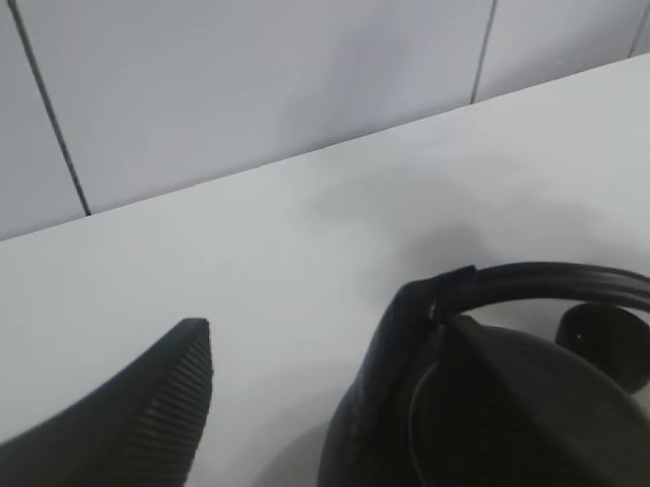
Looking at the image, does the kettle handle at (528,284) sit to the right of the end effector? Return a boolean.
true
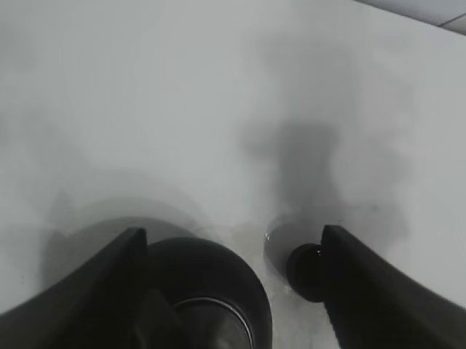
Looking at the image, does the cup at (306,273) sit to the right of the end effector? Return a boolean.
true
